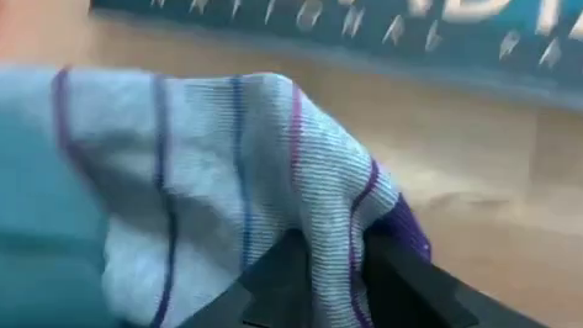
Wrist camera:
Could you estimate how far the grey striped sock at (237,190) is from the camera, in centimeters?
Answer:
10.1 centimeters
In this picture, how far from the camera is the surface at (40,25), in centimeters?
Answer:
9.8 centimeters
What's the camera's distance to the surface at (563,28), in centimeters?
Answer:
8.8 centimeters
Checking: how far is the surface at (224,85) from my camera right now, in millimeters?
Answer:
98 millimeters
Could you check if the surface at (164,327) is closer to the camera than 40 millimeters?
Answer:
No
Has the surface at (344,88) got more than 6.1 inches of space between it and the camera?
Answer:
No
